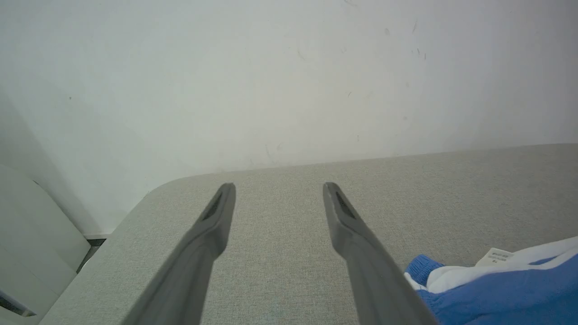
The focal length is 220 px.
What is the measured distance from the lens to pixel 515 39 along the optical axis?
0.502m

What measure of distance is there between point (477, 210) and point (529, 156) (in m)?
0.271

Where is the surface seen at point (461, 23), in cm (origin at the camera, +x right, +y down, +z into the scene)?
(40.0, -30.7, 49.2)

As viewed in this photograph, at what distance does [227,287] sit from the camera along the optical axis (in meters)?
0.264

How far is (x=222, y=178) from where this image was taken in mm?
519

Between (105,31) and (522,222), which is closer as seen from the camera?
(522,222)

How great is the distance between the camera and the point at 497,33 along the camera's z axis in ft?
1.634

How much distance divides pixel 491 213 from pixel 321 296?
267 mm

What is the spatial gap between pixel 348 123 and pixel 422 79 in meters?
0.212

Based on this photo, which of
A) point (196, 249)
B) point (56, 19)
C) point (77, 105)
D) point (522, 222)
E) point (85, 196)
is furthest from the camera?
point (85, 196)

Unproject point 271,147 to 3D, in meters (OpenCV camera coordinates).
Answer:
(-0.048, -0.026, 0.668)

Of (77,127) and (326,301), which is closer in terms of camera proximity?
(326,301)

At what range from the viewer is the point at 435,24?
1.629ft

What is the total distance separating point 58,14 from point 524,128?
4.211 feet

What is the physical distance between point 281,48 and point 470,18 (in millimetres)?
441

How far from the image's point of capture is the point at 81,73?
57.9 cm

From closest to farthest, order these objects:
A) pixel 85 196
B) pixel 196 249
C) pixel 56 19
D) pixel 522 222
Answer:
1. pixel 196 249
2. pixel 522 222
3. pixel 56 19
4. pixel 85 196

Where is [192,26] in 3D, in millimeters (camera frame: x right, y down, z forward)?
(-224, -307, 520)

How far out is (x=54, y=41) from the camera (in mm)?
541

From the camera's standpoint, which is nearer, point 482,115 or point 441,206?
point 441,206

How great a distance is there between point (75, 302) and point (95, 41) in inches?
23.04

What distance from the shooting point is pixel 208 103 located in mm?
608

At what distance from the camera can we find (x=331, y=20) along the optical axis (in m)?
0.502
